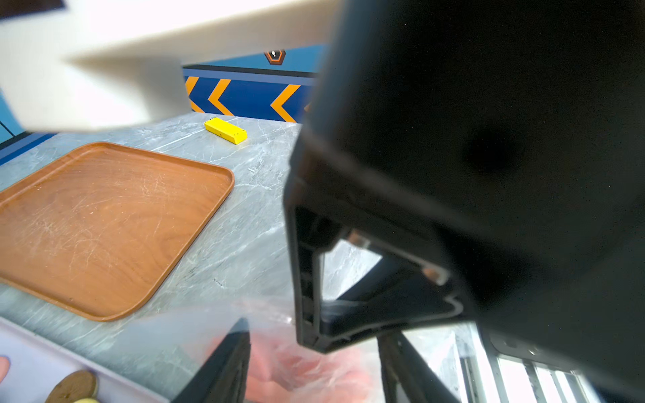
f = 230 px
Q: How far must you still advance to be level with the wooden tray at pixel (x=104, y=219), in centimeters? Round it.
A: Around 19 centimeters.
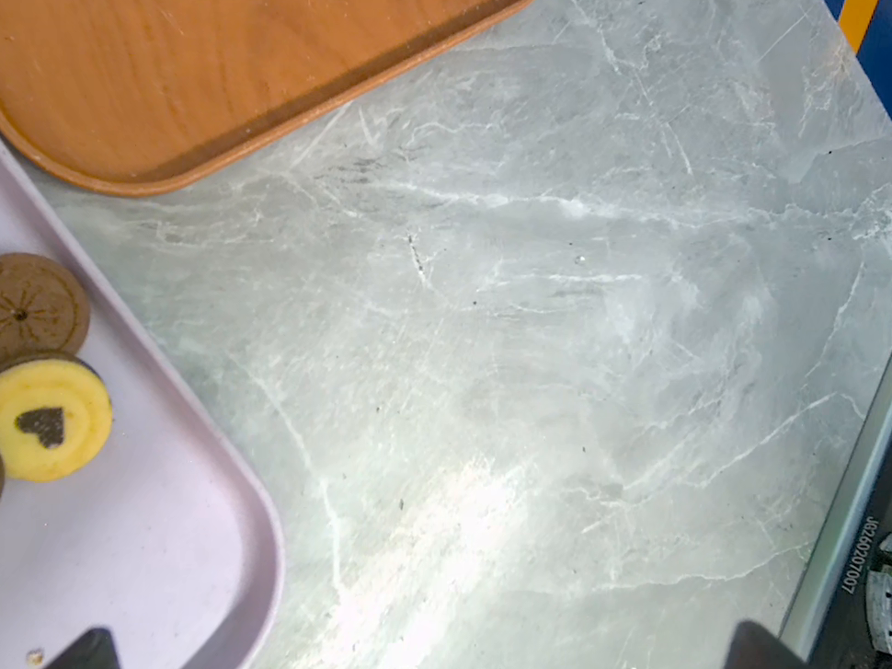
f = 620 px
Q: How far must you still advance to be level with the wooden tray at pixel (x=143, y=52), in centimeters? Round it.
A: Around 14 centimeters.
